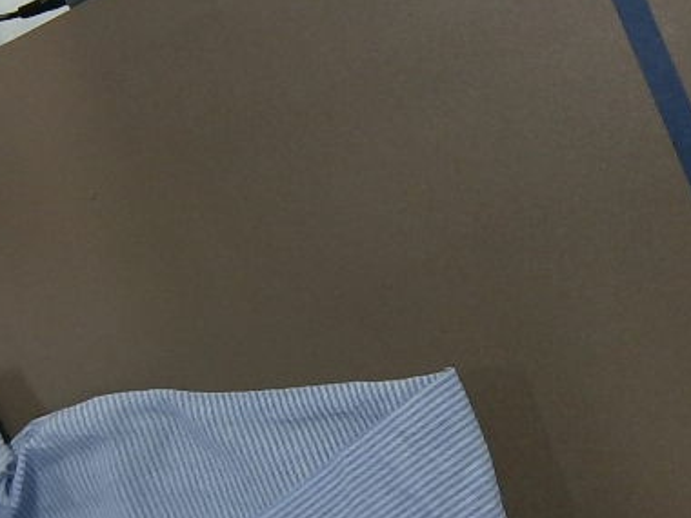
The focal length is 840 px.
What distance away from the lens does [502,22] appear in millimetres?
302

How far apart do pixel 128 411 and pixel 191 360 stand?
3.1 cm

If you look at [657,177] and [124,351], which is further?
[124,351]

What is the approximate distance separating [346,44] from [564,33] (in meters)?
0.080

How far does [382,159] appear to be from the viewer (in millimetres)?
309

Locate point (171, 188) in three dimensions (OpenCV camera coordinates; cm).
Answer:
(-6.8, -2.8, 33.2)

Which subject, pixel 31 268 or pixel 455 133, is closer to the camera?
pixel 455 133

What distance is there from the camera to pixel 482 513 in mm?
278

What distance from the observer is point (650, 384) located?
0.900ft

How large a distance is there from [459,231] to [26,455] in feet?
0.609

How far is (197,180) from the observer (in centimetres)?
32.9

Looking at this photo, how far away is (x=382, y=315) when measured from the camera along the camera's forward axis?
0.303 meters

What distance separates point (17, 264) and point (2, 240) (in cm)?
1.2

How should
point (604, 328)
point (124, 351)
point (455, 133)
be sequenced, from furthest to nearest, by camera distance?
point (124, 351) > point (455, 133) > point (604, 328)

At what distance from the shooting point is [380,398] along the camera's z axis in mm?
297

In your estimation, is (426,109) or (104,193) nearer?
(426,109)

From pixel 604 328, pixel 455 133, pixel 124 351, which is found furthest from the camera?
pixel 124 351

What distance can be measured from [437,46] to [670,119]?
85 mm

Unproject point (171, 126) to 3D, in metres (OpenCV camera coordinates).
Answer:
(-0.069, -0.053, 0.335)

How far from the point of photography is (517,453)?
0.283m

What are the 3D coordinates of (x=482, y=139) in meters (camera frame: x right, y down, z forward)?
(0.049, -0.043, 0.300)

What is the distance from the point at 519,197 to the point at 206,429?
0.143m

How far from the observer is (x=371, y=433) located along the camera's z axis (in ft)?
0.970
